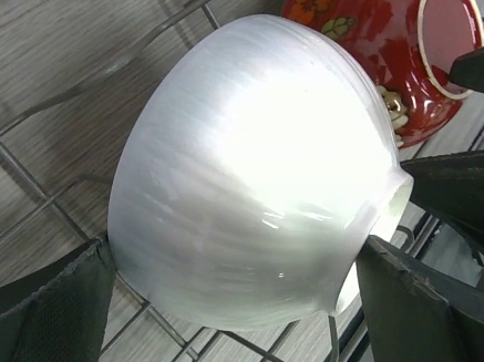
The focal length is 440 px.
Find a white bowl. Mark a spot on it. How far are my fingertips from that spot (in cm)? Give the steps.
Where the fingertips would meet: pixel (241, 241), depth ~ 14.9 cm
White bowl: pixel (258, 174), depth ~ 11.3 cm
Ahead = object depth - fingertip depth = 11.3 - 14.9 = -3.6 cm
Right of the fingertips ~ 0.5 cm
Down from the fingertips ~ -2.2 cm
Total distance = sqrt(ahead**2 + right**2 + down**2) = sqrt((-3.6)**2 + 0.5**2 + (-2.2)**2) = 4.2 cm
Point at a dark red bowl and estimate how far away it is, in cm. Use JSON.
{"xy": [403, 17], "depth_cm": 18.7}
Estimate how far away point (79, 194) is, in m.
0.19
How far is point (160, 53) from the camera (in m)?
0.20
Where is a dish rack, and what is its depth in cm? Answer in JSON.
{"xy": [0, 150], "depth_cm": 16.7}
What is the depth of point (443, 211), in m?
0.16
